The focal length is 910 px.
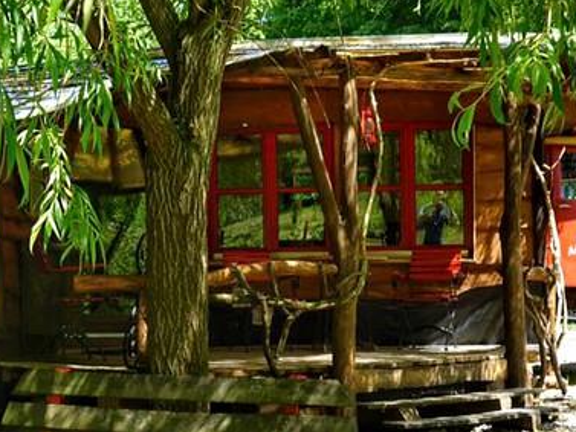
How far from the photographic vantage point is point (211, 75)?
544 cm

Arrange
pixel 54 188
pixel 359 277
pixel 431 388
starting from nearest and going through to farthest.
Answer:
1. pixel 54 188
2. pixel 359 277
3. pixel 431 388

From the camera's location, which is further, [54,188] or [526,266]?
[526,266]

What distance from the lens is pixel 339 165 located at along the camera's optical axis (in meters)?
6.67

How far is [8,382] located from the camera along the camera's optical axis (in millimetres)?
8267

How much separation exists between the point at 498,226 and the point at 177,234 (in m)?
3.76

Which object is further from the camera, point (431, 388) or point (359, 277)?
point (431, 388)

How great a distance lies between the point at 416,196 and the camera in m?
8.19

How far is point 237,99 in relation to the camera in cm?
828

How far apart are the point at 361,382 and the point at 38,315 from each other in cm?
346

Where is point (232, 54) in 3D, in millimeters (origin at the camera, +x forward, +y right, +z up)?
(8211, -483, 1444)

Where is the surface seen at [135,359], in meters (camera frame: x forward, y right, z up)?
(6.81, -1.12, -1.06)

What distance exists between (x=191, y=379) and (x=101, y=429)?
661 millimetres

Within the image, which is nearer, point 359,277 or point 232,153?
point 359,277

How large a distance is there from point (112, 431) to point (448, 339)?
3.69 meters

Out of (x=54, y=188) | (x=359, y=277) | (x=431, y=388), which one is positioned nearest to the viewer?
(x=54, y=188)

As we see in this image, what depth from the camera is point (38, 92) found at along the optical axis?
442 centimetres

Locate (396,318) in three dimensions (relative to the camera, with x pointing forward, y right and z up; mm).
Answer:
(8220, 993, -937)

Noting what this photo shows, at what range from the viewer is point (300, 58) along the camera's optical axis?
6.43 metres

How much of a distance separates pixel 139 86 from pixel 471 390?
4228 millimetres

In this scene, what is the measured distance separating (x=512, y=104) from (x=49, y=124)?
3.66 metres

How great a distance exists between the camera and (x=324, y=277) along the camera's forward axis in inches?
263

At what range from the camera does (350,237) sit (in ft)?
20.7
